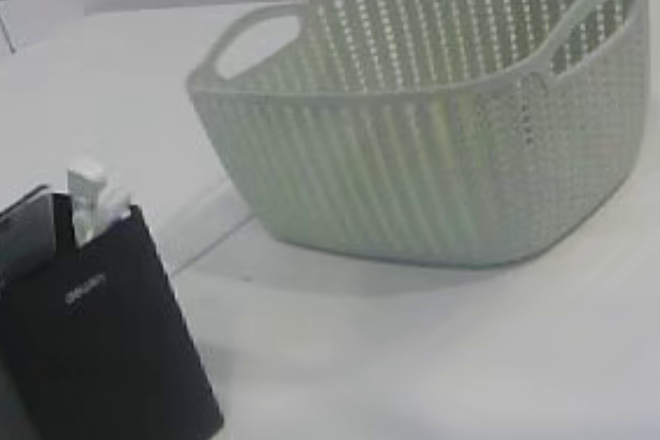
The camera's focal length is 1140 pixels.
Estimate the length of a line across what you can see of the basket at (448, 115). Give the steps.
Real size ~ 21.0 cm
Edge pixels: (213, 142), (647, 99)
Size in the image = sqrt((647 - 213)**2 + (142 - 99)**2) = 436 px
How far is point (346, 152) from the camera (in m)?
0.52
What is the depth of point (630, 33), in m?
0.51
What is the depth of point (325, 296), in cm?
54.9
